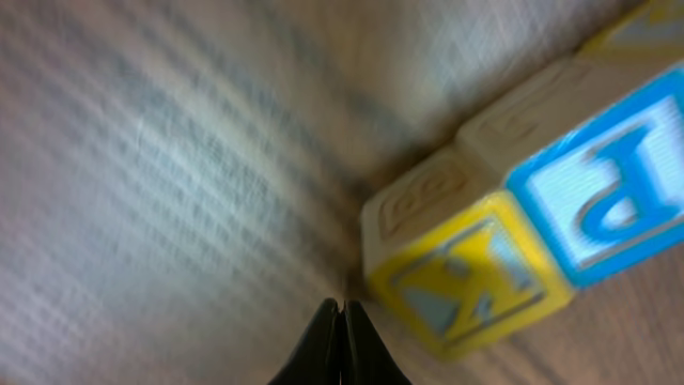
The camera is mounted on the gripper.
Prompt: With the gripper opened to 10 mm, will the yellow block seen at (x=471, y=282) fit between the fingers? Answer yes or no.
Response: No.

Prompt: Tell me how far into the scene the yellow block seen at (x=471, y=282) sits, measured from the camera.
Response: 2.6 in.

